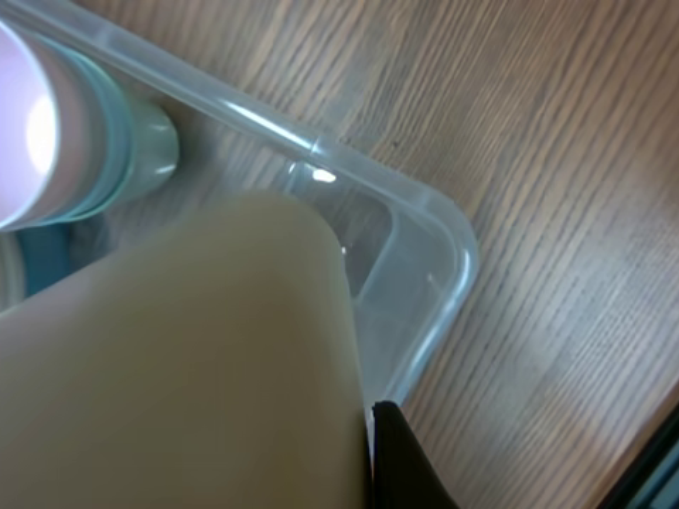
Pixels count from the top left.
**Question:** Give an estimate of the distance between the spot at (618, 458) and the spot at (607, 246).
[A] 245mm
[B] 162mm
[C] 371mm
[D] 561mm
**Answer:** [B]

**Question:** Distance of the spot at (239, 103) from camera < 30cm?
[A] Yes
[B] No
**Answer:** [A]

